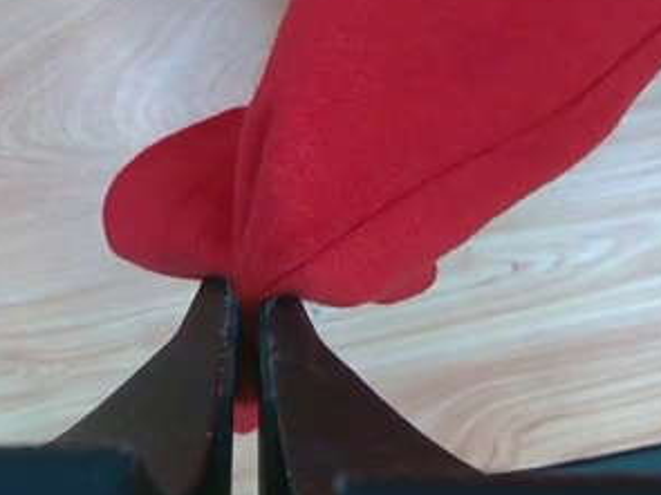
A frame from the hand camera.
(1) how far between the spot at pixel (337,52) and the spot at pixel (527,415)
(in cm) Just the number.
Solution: 21.0
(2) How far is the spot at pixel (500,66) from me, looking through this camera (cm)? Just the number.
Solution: 21.1
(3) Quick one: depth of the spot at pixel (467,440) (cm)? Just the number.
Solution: 33.8
